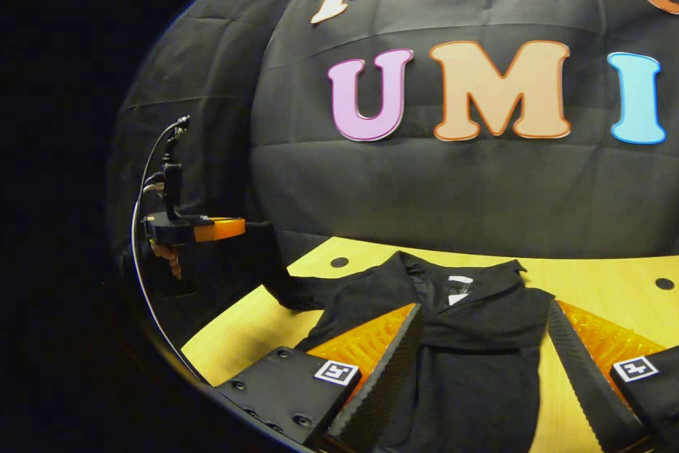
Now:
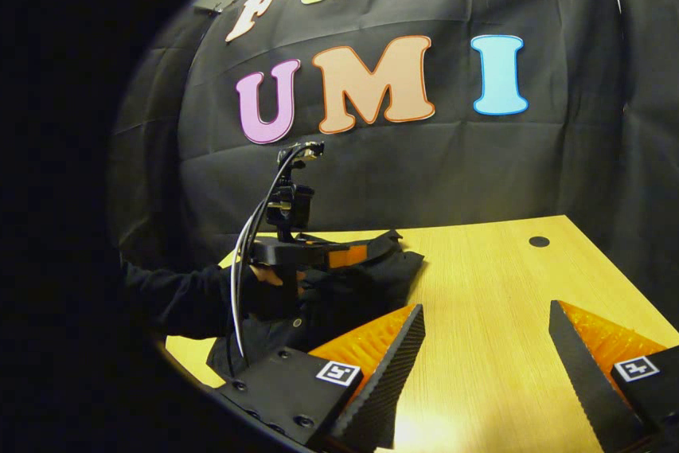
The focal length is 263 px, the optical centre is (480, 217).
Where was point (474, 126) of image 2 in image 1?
[610, 153]
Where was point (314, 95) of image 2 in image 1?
[429, 94]
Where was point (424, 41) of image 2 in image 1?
[561, 49]
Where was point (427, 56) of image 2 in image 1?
[564, 66]
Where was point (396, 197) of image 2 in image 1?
[517, 222]
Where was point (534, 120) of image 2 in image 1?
[669, 153]
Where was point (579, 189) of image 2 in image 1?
out of view
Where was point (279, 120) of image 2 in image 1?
[382, 117]
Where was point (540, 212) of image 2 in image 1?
[660, 252]
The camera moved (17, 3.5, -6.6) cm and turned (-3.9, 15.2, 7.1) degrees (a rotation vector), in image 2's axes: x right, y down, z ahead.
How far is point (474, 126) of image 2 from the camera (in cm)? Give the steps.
Match in image 1: (610, 153)
Lens distortion: too large to triangulate
Estimated depth ~ 74.3 cm
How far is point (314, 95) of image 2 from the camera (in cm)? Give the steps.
Match in image 1: (429, 94)
Lens distortion: too large to triangulate
Estimated depth ~ 60.4 cm
